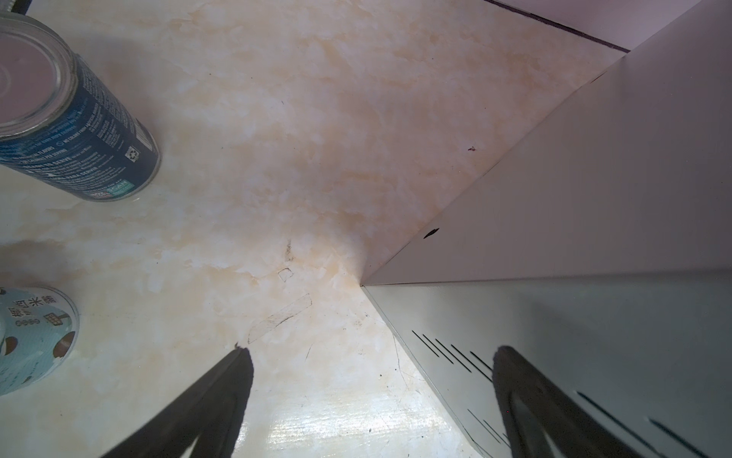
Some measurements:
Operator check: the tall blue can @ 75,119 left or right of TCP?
left
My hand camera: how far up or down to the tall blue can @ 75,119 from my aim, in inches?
2.6 up
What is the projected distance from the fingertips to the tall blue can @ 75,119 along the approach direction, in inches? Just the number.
4.7
